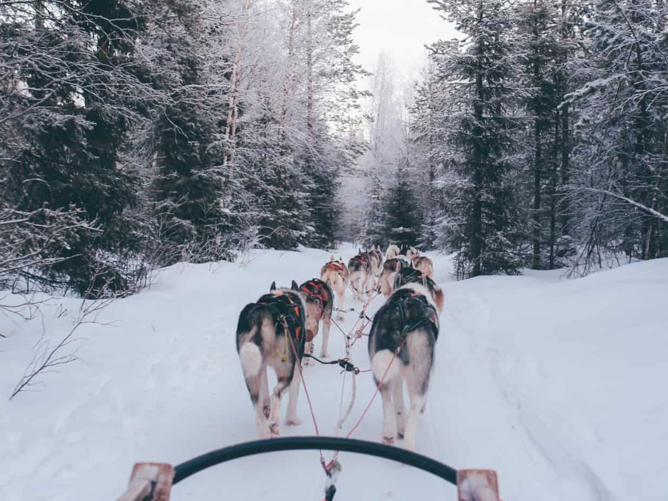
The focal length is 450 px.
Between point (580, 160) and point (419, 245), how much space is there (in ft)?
47.2

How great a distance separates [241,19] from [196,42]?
270 centimetres

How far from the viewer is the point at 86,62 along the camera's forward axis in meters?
8.52

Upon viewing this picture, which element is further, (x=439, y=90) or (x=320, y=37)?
(x=320, y=37)

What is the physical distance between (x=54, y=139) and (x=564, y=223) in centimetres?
1915

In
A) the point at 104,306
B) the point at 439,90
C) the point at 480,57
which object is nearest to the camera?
the point at 104,306

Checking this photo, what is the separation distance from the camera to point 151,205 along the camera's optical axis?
12.9 meters

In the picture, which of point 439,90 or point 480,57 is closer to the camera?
point 480,57

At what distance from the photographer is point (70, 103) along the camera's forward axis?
9.37 meters

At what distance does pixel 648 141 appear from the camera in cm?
1427

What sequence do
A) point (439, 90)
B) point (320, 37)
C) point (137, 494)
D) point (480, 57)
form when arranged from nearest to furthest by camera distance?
point (137, 494)
point (480, 57)
point (439, 90)
point (320, 37)

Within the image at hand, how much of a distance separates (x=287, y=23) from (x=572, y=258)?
18570 millimetres

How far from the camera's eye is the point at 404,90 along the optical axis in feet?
165

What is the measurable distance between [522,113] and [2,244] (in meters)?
16.5

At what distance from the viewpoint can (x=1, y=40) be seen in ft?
23.2

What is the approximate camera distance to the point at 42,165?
29.9 ft

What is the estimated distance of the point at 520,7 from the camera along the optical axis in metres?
17.5

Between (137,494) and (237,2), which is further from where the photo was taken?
(237,2)

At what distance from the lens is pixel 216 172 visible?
53.7ft

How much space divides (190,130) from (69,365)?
11.6m

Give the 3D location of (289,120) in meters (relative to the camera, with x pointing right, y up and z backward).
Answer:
(-2.11, 6.74, -23.82)

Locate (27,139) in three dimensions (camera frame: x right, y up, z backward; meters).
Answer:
(-5.04, 1.87, -8.44)

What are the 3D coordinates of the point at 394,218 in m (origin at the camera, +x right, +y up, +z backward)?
(4.14, 2.10, -29.35)
